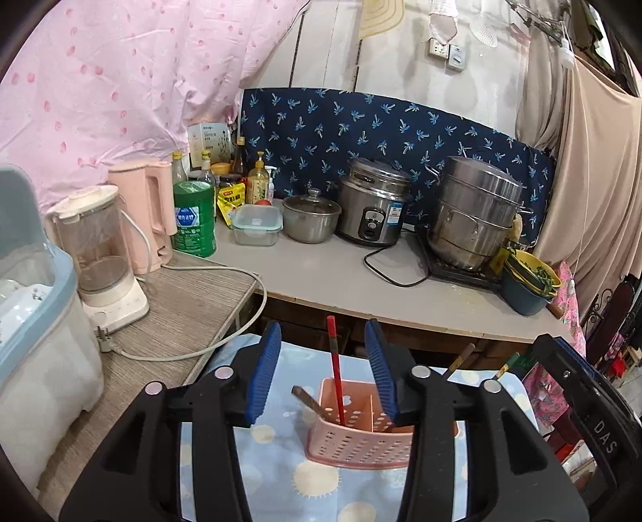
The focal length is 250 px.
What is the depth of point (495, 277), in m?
0.698
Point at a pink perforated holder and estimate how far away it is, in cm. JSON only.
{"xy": [360, 445], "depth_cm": 21.7}
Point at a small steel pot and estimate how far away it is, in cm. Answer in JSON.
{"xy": [311, 218], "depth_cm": 73.2}
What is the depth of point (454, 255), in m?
0.685
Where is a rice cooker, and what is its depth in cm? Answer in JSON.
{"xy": [375, 192], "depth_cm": 72.0}
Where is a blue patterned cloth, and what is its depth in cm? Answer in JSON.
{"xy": [308, 133], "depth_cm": 93.1}
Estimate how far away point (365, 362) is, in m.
0.450
